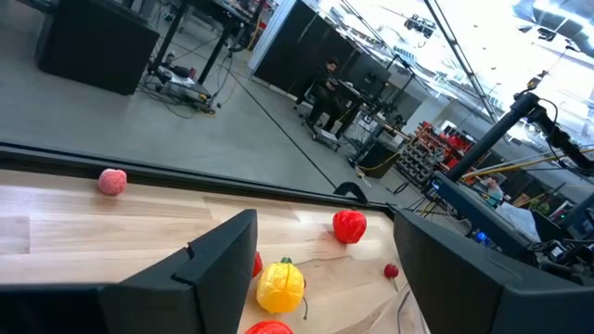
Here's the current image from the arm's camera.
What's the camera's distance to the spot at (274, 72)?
442.6 centimetres.

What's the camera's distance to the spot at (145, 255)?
27.3 centimetres.

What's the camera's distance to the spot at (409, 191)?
416.0 centimetres.

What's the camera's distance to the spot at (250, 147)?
297.1 centimetres.

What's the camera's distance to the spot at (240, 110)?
372.1 centimetres.

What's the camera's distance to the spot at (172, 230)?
31.5 centimetres.

